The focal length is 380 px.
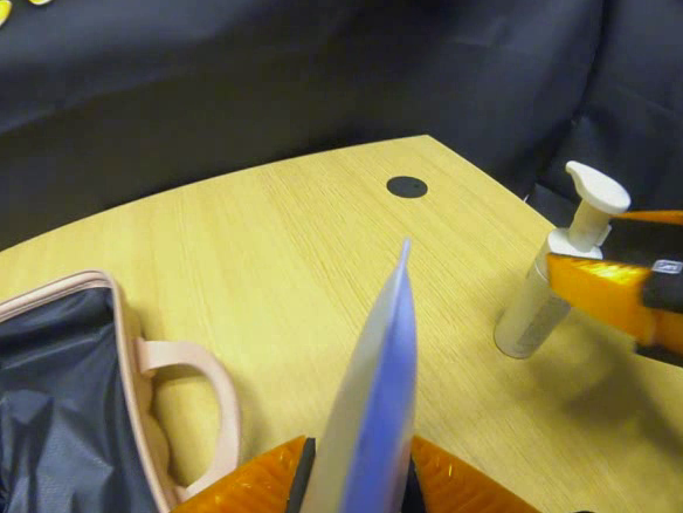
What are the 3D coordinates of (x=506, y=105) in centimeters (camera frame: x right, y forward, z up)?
(32.6, 63.8, 35.1)

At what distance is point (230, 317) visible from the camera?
31.1cm

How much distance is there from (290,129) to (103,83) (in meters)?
0.276

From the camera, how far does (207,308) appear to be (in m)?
0.317

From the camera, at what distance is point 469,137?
65.5cm

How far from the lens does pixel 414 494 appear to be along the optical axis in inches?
3.31

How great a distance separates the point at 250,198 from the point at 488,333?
1.070 feet

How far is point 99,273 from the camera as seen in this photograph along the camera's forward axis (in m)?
0.261

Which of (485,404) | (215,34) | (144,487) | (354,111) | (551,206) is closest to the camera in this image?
(144,487)

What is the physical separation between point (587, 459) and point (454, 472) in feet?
0.720

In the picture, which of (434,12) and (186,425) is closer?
(186,425)

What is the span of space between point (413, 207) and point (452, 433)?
298 millimetres

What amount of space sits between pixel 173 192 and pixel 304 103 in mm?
229

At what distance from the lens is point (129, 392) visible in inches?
7.93

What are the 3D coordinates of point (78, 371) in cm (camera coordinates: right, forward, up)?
(-23.2, 24.9, -10.7)

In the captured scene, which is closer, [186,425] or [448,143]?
[186,425]

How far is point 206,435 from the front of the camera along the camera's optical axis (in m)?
0.233

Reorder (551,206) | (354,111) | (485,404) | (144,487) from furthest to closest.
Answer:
(551,206), (354,111), (485,404), (144,487)

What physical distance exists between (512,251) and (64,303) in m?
0.457

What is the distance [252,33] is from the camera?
370 mm

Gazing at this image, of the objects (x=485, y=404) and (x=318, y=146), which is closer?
(x=485, y=404)

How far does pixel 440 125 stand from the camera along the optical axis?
61.0 centimetres

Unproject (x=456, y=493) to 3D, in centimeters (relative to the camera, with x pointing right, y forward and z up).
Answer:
(3.2, 8.2, -7.7)
